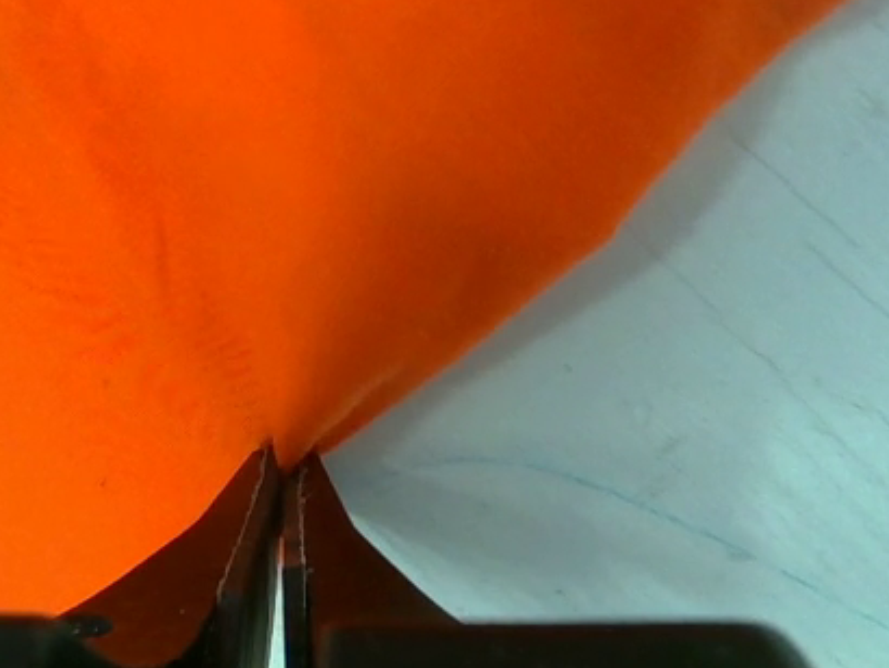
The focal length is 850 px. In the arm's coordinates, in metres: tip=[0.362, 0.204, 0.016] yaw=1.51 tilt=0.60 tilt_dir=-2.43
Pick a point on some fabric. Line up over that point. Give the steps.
Fabric: at (68, 174)
Spot straight below the gripper: (285, 471)
Offset right in the image ≈ -0.039 m
Offset up in the image ≈ 0.049 m
Image right, in the arm's axes = (cos(yaw), sin(yaw)) = (cos(1.51), sin(1.51)) = (0.061, 0.998)
Image up, in the arm's axes = (-sin(yaw), cos(yaw)) = (-0.998, 0.061)
Move = offset right × image right + offset up × image up = -0.039 × (0.061, 0.998) + 0.049 × (-0.998, 0.061) = (-0.051, -0.036) m
Target = tip + move = (0.362, 0.204) + (-0.051, -0.036) = (0.311, 0.168) m
Distance to move = √((-0.051)² + (-0.036)²) = 0.062 m
Lined up before the move (within 0.02 m)? 0.062 ≥ 0.02, so no
